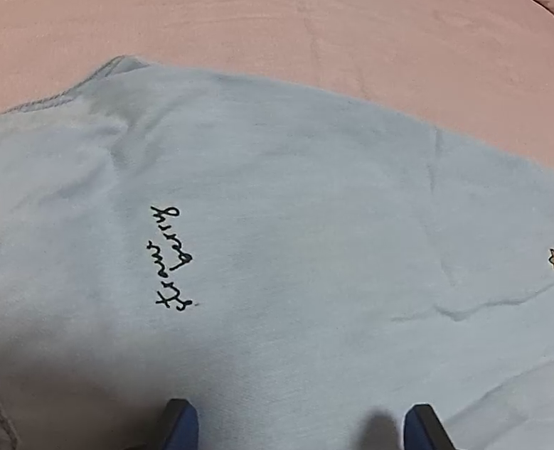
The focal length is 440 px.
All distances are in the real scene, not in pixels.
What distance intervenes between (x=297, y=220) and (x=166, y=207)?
4.3 cm

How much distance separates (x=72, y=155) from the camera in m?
0.131

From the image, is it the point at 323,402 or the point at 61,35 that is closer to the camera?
the point at 323,402

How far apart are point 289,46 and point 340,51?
0.104 ft

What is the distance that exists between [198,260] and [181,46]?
110 millimetres

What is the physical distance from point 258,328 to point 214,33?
5.75 inches

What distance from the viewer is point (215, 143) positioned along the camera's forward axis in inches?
5.98

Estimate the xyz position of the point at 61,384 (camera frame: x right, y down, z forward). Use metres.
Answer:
(-0.055, 0.037, 0.094)

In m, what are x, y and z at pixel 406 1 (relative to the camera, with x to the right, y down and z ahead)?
(0.099, -0.186, 0.313)

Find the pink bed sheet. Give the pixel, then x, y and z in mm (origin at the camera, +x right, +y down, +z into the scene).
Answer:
(177, 2), at (-52, -118, 204)

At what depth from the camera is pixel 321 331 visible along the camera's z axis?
12.8cm

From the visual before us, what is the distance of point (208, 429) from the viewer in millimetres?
102

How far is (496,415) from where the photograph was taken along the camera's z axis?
0.437 feet

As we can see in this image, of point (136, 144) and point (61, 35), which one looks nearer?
point (136, 144)

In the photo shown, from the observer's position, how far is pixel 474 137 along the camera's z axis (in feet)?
0.756

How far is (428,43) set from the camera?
279mm

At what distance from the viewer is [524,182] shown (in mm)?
224

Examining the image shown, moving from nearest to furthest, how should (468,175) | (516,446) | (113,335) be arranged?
(113,335), (516,446), (468,175)
